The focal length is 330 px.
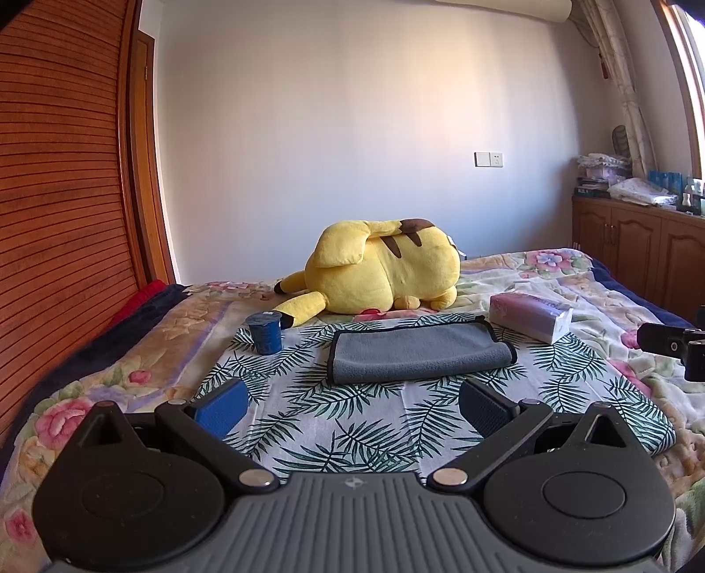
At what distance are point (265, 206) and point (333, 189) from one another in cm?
39.1

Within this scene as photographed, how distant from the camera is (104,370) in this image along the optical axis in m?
0.469

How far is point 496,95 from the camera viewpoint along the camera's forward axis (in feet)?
4.756

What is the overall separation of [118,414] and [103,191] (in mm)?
889

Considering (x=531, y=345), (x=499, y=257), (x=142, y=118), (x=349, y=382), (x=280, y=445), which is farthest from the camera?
(x=142, y=118)

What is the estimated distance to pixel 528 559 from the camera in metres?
0.036

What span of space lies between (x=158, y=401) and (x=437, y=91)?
1.831 m

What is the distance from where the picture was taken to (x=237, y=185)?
1.658 m

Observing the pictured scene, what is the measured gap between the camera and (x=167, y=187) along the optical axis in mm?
1648

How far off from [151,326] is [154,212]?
1264mm

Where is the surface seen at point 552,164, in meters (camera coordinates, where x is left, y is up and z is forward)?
(-1.164, 0.837, 1.559)

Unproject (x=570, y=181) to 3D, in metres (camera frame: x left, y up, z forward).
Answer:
(-1.308, 0.754, 1.585)

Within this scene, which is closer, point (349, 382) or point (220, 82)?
point (349, 382)

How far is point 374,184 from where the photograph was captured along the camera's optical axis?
1.661 m

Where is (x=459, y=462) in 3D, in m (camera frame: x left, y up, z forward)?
(-0.023, -0.035, 0.065)

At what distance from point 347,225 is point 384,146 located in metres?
1.060

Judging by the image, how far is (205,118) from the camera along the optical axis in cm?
150.9

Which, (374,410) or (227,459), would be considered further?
(374,410)

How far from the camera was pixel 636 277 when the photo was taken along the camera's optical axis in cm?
114.8

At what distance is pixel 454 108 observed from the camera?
1496 millimetres

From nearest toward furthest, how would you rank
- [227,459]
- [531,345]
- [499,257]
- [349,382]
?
[227,459] → [349,382] → [531,345] → [499,257]

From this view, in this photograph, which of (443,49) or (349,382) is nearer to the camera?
(349,382)

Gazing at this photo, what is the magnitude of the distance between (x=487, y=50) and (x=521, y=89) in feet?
0.994
